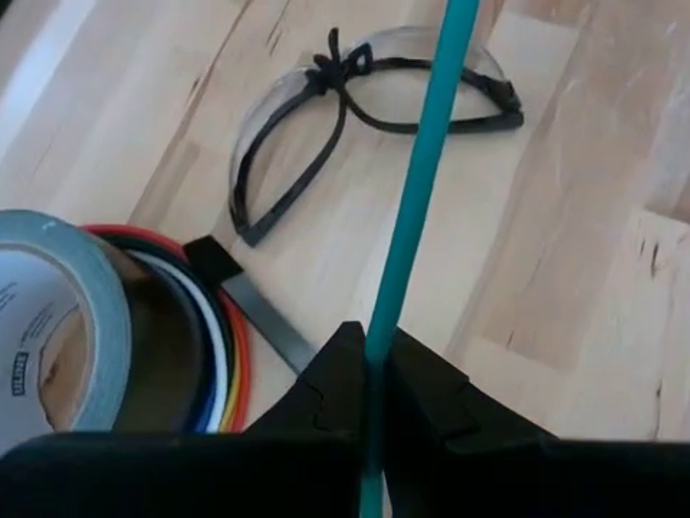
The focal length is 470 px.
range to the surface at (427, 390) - 3 inches
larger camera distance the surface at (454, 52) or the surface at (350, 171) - the surface at (350, 171)
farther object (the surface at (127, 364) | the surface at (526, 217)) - the surface at (526, 217)
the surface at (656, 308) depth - 8 inches
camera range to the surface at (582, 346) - 8 inches
